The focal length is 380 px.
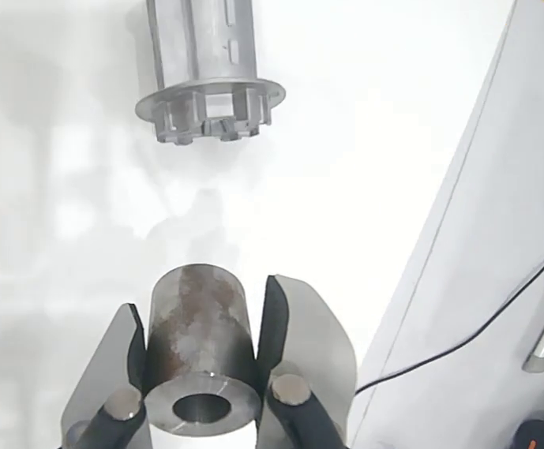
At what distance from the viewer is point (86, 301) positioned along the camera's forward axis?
0.186 m

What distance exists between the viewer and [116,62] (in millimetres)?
173

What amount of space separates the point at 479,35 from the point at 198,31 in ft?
0.524

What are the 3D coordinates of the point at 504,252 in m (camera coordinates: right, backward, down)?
(0.589, -1.034, 0.081)

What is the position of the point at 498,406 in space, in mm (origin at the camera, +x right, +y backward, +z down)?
(662, -1106, 535)

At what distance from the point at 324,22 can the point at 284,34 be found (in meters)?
0.020

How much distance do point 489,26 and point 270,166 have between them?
137 millimetres

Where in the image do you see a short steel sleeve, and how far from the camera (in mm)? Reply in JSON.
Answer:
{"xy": [196, 339], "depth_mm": 99}

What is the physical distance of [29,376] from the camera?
0.600 feet

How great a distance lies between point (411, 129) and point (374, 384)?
915 mm

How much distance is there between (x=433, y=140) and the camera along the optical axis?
8.84 inches

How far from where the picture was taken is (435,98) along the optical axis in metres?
0.221

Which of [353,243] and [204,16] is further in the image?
[353,243]

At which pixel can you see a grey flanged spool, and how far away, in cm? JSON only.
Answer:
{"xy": [205, 31], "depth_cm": 13.7}

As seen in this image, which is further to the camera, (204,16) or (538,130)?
(538,130)

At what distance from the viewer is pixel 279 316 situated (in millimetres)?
106

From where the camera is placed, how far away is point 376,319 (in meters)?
0.236

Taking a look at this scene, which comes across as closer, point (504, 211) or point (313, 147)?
point (313, 147)

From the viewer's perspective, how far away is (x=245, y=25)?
0.146 m
